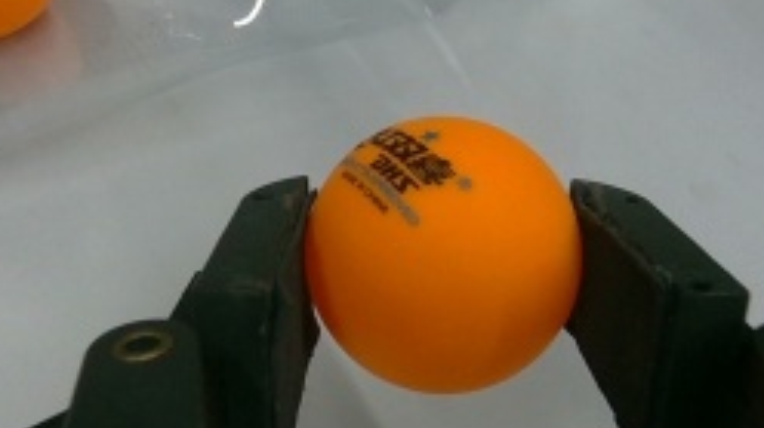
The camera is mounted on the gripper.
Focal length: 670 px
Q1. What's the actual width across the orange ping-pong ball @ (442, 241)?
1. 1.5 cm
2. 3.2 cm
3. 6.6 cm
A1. 2

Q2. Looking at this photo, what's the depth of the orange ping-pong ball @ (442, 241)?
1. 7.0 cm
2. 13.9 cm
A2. 1

